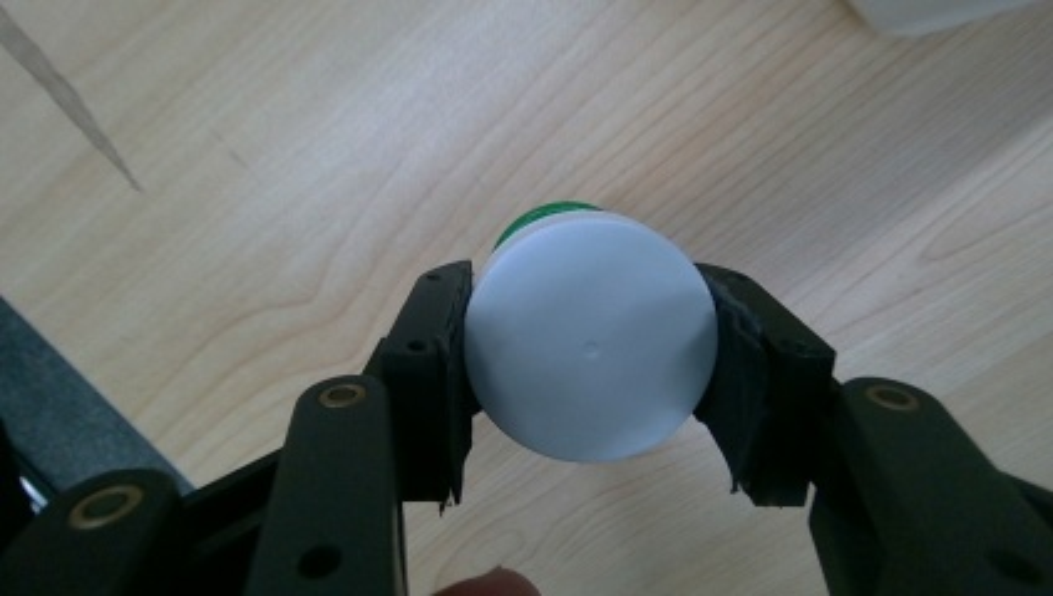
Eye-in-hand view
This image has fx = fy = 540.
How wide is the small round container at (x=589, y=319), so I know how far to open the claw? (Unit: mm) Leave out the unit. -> 42
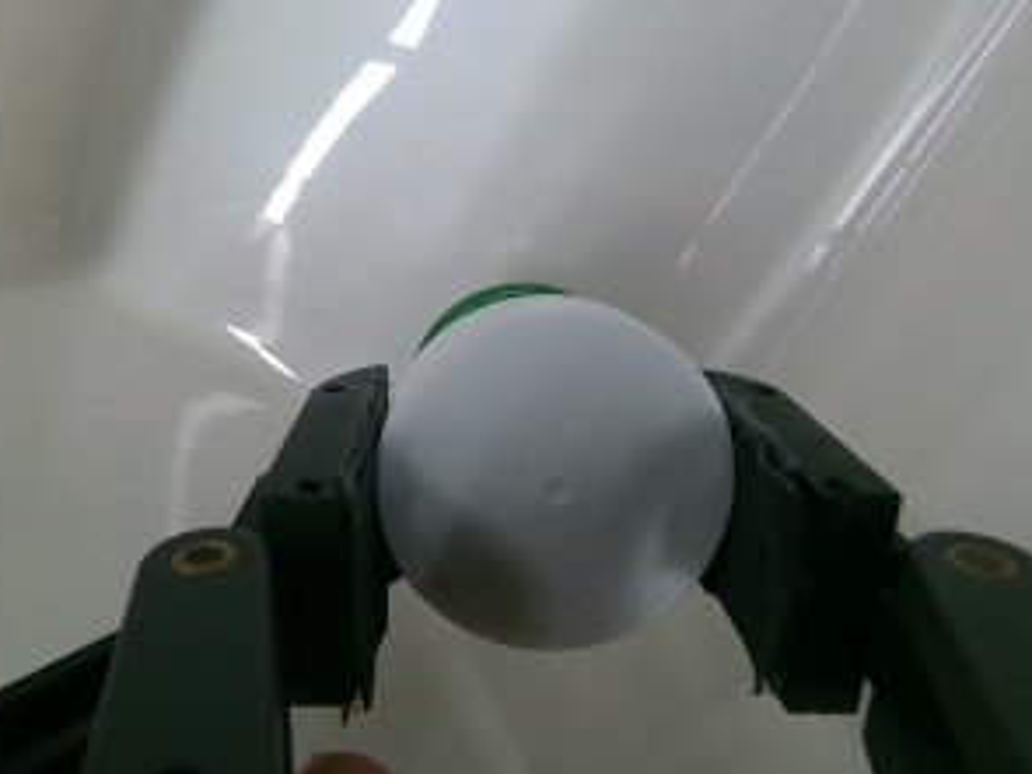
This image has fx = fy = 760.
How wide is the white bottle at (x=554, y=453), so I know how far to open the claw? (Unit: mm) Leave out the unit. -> 41
